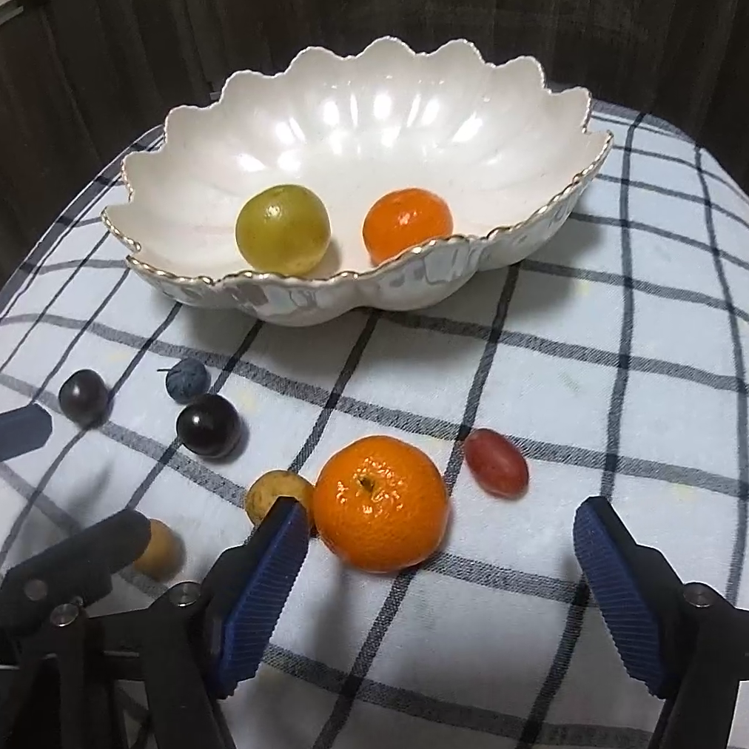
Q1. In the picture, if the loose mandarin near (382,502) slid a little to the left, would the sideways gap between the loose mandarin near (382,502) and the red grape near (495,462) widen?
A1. yes

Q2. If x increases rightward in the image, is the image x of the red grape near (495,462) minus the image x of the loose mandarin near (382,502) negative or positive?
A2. positive

